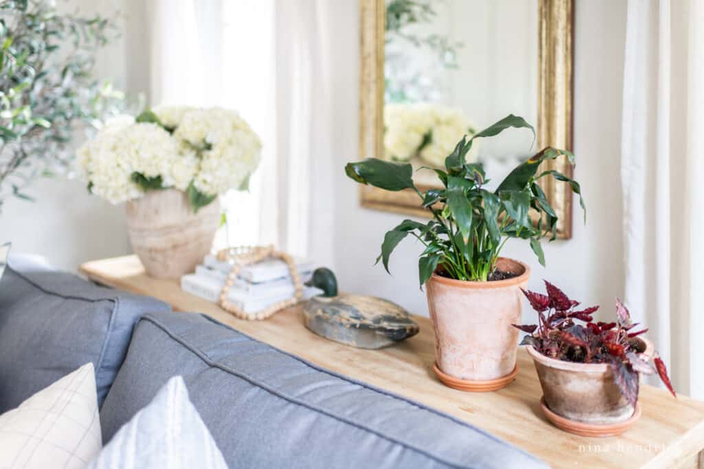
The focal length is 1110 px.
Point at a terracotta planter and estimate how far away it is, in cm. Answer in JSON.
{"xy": [477, 326], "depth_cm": 169.6}
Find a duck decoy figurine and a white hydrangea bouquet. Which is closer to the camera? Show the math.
Duck decoy figurine: pixel (354, 316), depth ≈ 193.9 cm
White hydrangea bouquet: pixel (171, 154), depth ≈ 221.4 cm
Comparison: 193.9 < 221.4
Closer to the camera: duck decoy figurine
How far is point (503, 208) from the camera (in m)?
1.620
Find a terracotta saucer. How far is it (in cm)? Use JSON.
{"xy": [590, 427], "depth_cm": 158.0}
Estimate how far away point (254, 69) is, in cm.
274.0
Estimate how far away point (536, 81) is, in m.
2.102
